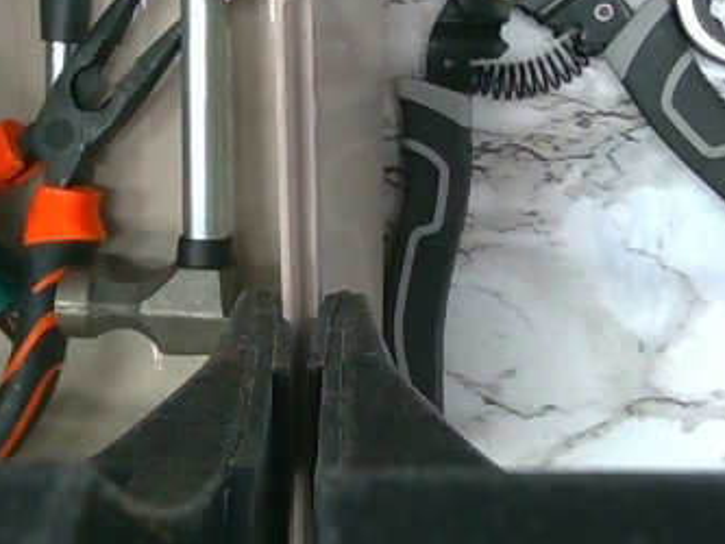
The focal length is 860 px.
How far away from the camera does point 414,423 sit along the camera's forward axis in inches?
3.50

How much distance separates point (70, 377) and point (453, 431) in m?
0.194

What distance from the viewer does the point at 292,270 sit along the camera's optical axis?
13.0cm

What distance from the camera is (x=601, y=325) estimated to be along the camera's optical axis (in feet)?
0.754

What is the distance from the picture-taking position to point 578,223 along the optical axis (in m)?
0.225

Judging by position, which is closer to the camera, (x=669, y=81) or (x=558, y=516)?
(x=558, y=516)

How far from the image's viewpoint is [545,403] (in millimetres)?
239

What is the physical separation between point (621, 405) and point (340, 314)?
13.1 centimetres

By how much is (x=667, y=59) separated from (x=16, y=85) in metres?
0.177

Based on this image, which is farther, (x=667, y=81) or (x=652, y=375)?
(x=652, y=375)

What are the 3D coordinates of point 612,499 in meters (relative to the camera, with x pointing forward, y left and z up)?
(0.034, -0.010, -0.009)

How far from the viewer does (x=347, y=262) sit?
0.535ft

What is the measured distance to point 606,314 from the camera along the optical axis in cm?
22.9

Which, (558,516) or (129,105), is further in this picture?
(129,105)

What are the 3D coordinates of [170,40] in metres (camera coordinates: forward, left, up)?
(0.217, 0.050, 0.060)

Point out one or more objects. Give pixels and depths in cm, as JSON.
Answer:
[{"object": "toolbox", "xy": [325, 66], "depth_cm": 14.1}]

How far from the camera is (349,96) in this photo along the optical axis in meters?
0.161

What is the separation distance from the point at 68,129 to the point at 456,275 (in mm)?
112
